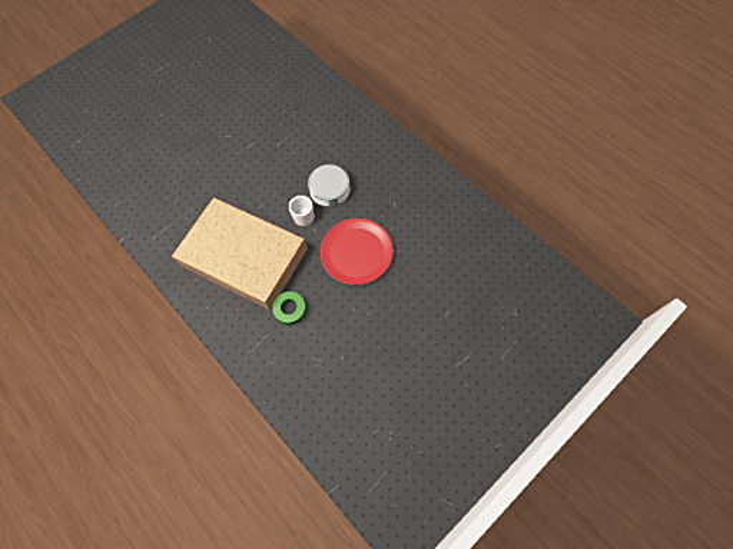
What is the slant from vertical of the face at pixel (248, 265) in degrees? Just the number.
90

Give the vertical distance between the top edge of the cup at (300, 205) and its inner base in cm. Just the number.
4.3

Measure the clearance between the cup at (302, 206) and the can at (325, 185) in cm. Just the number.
1.8

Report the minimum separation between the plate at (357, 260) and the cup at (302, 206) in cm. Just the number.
4.6

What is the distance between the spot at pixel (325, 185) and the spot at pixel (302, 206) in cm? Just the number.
6.5

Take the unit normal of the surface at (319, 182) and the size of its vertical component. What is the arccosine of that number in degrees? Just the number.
0

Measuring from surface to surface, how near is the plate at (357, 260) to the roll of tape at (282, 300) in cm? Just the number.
7.2

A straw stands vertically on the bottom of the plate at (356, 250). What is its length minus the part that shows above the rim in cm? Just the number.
0.8

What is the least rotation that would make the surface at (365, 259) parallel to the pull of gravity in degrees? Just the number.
90

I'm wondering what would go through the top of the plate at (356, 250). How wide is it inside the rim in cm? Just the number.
14.1

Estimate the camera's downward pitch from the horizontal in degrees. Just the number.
67

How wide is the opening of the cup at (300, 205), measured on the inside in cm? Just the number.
4.2

